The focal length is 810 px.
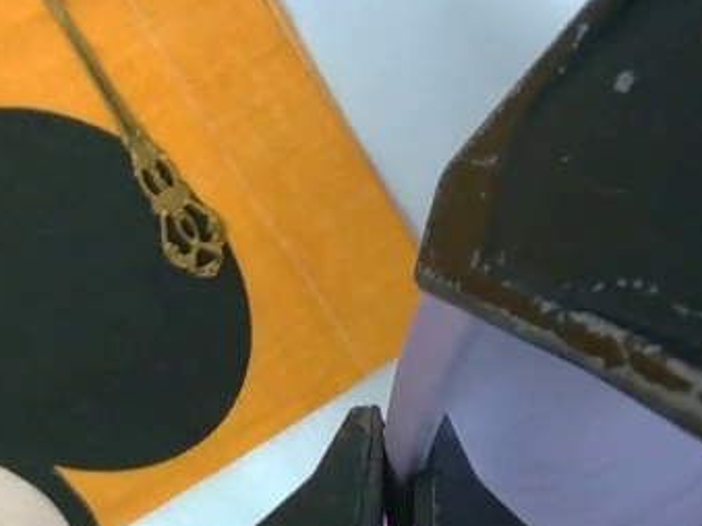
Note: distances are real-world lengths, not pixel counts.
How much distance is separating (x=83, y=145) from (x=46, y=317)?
2.78 inches

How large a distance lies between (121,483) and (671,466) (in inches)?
8.73

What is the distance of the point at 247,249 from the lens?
13.00 inches

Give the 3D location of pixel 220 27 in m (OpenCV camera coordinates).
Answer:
(-0.052, -0.093, 0.334)

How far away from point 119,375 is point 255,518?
80 mm

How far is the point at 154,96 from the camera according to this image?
334 mm

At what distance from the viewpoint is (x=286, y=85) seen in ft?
1.09

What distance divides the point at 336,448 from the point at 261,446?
0.22 m

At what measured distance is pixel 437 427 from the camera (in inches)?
4.54

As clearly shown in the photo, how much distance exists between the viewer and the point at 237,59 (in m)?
0.33

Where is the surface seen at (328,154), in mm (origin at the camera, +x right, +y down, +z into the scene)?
(-9, -43, 331)

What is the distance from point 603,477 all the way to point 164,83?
0.771 feet

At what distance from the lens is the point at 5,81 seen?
0.34 metres

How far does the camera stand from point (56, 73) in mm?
335

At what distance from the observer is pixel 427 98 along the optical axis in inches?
13.15

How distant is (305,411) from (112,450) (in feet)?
0.26

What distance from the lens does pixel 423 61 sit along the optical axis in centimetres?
33.5

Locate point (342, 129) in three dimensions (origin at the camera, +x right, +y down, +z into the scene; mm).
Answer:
(-3, -53, 332)
